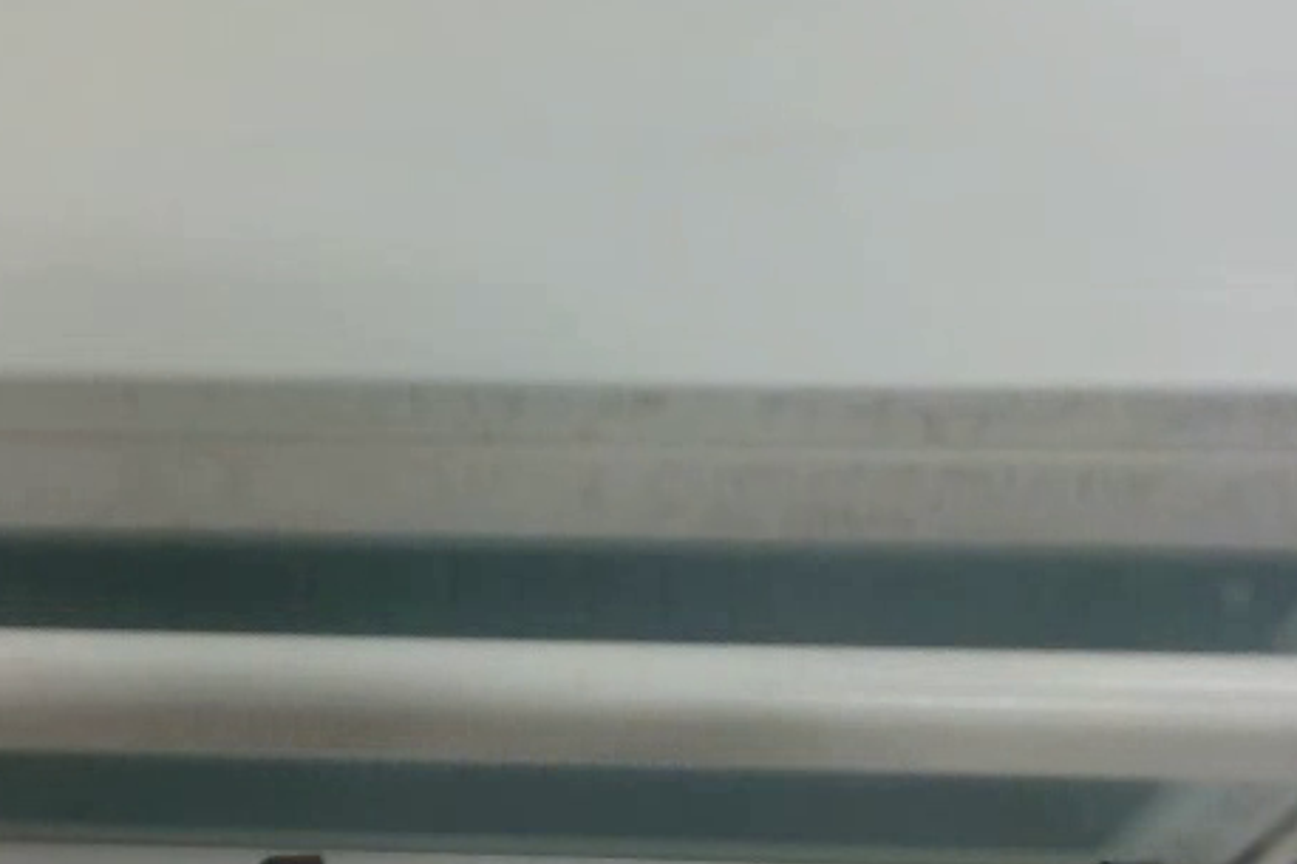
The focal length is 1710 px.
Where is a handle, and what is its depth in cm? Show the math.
Position in the image: (443, 701)
Edge pixels: (424, 760), (426, 641)
Size in pixels = sqrt((426 - 424)^2 + (760 - 641)^2) = 119 px
Real size ≈ 2.1 cm
Distance from the camera = focal length * real size / size in pixels = 1710 * 2.1 / 119 = 30.2 cm
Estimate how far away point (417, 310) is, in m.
0.301
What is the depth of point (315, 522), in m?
0.330
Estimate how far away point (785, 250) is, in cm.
30.3
